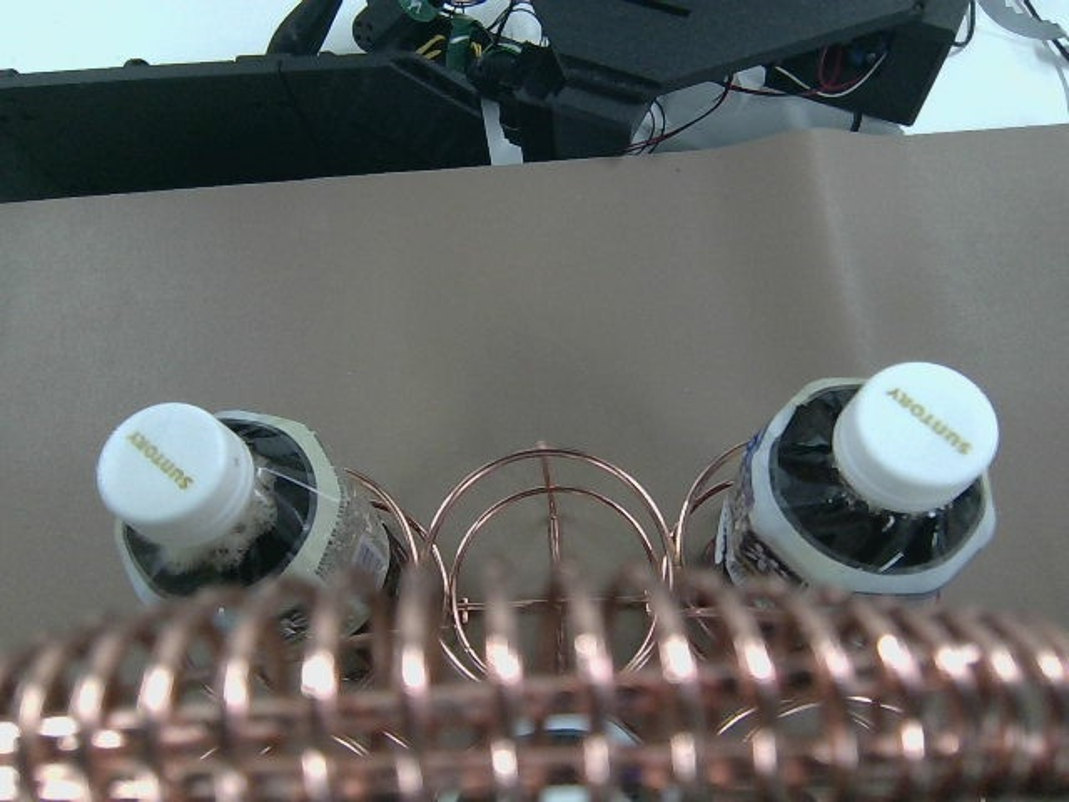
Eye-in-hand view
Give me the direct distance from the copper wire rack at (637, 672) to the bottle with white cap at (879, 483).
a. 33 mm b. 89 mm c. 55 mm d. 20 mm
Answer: b.
